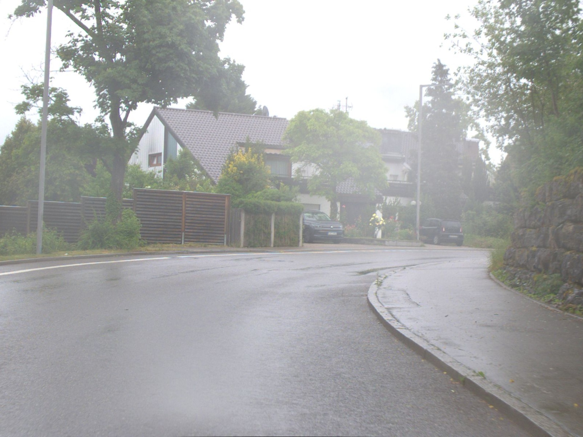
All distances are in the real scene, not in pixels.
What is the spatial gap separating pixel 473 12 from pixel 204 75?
406 inches

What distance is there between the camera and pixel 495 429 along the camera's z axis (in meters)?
8.53

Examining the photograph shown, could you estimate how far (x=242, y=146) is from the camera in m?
58.6

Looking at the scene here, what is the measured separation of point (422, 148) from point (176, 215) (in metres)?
32.7

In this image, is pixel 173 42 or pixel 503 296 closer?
pixel 503 296

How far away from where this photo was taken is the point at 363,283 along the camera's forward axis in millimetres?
24998

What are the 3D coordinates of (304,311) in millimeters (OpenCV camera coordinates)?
(180, 1321, 17755)

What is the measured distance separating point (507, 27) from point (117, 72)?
42.7 feet

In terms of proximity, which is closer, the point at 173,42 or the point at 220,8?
the point at 173,42

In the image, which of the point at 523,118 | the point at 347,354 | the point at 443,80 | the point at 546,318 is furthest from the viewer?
the point at 443,80

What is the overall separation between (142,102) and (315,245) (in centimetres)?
1291

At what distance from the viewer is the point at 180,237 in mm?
48032

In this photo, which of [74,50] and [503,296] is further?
[74,50]

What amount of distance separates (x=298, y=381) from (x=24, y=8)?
106ft

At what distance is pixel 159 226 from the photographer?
47630 millimetres

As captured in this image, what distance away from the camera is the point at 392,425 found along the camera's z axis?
8688 mm

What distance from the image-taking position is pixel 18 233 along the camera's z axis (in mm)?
36159

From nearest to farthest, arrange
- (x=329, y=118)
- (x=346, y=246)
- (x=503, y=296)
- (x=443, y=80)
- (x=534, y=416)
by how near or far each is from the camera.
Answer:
1. (x=534, y=416)
2. (x=503, y=296)
3. (x=346, y=246)
4. (x=329, y=118)
5. (x=443, y=80)

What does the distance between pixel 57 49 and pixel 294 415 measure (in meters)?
28.2

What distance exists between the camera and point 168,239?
157 feet

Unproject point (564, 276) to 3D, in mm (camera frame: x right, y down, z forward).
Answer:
(4212, 892, 19366)

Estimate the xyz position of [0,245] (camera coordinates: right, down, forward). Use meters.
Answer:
(-7.73, 0.72, 33.06)

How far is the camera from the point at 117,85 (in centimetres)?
4064
